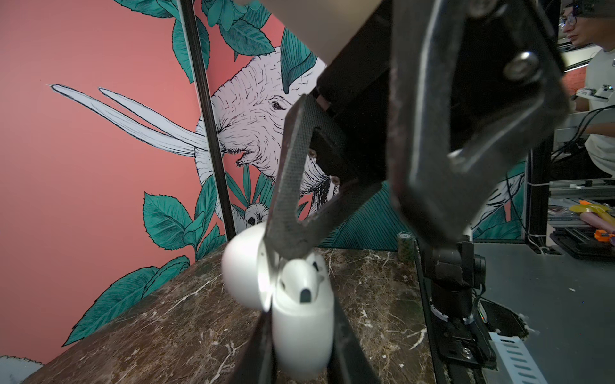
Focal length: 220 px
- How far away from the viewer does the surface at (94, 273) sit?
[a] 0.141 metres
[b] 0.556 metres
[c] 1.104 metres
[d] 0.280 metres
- b
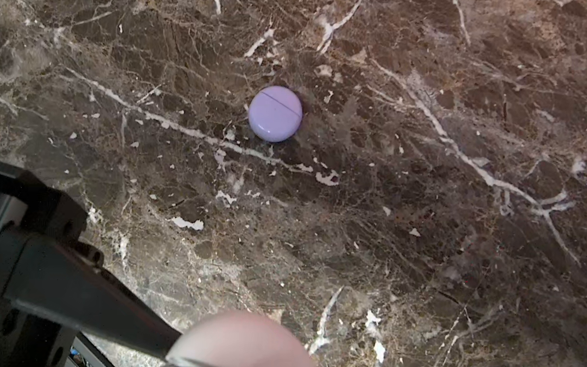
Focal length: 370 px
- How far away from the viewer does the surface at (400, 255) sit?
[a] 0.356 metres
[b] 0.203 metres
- a
